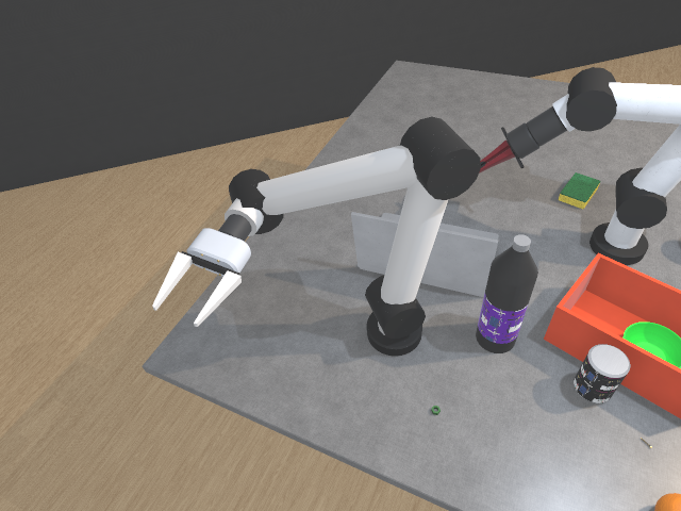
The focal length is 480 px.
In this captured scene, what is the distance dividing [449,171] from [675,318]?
26.65 inches

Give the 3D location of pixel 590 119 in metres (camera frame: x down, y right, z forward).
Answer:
(-0.299, 0.550, 1.061)

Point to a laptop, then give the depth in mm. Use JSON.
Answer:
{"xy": [447, 259], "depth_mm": 1116}

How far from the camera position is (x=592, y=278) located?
1.137 m

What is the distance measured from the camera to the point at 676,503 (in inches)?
30.98

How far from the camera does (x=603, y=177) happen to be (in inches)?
57.53

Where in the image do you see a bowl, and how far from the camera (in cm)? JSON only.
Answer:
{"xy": [655, 341], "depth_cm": 105.0}

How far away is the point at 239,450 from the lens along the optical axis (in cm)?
187.5

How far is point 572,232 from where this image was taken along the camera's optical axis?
1.311 metres

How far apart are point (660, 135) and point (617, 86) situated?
0.728m

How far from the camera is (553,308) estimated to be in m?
1.145

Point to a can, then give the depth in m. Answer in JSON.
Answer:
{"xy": [601, 373], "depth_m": 0.906}

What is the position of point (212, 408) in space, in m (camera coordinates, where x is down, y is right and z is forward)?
(0.637, -0.535, 2.008)

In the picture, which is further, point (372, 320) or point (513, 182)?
point (513, 182)

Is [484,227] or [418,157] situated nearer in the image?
[418,157]

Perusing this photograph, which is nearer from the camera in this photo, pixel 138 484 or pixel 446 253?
pixel 446 253

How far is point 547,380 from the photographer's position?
1.019 meters

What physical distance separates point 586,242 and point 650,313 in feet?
0.870

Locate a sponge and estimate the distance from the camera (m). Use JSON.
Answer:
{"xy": [579, 191], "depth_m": 1.380}

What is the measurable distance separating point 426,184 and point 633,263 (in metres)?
0.759

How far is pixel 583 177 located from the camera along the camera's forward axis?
4.663ft
